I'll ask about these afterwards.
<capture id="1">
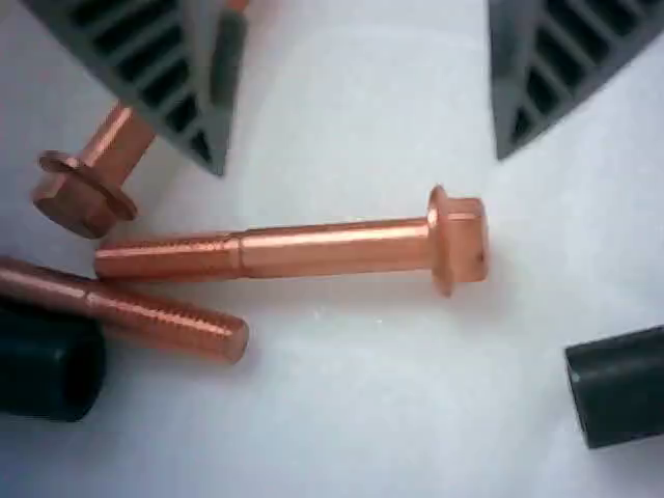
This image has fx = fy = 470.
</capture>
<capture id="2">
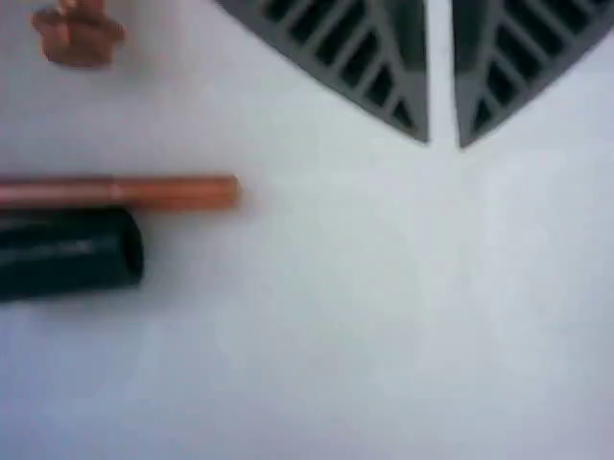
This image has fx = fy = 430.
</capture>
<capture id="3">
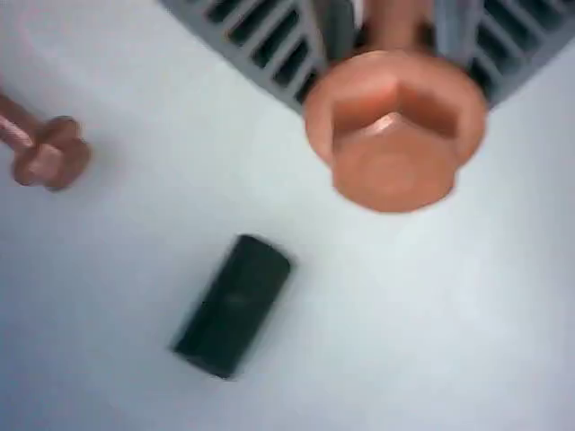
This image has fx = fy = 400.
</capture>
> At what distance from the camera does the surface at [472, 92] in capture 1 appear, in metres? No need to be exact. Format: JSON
{"result_m": 0.19}
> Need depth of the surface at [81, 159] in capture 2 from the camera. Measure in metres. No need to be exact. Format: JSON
{"result_m": 0.25}
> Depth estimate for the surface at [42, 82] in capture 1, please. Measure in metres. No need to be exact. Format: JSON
{"result_m": 0.17}
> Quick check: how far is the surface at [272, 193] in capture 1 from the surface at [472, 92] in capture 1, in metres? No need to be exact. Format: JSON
{"result_m": 0.09}
